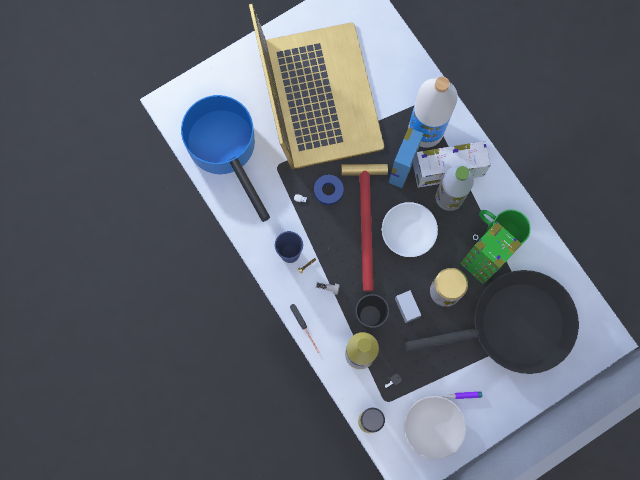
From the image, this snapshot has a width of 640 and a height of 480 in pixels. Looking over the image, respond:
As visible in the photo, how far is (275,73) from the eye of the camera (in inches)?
92.70

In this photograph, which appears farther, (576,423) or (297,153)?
(297,153)

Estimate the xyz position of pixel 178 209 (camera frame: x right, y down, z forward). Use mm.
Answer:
(-441, -95, 2978)

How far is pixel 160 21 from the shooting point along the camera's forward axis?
10.206 ft

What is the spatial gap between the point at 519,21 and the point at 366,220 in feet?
3.97

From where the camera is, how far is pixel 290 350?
2.89 m

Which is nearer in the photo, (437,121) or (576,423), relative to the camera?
(576,423)

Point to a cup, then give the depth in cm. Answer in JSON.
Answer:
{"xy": [289, 246], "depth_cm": 227.1}

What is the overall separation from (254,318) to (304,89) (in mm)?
844

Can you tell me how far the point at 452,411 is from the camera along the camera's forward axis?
2.18 m

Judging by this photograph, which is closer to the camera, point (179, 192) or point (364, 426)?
point (364, 426)

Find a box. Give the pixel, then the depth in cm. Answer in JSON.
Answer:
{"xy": [448, 158], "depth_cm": 222.4}

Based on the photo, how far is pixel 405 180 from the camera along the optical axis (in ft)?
7.54

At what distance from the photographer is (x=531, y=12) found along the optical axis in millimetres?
3123

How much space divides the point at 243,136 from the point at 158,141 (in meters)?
0.77

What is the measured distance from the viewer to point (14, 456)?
281.8 cm

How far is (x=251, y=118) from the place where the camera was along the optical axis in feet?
7.36

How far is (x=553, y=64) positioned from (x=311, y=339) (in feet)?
4.62

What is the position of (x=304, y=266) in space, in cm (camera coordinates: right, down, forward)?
(-3.7, 6.3, 225.5)
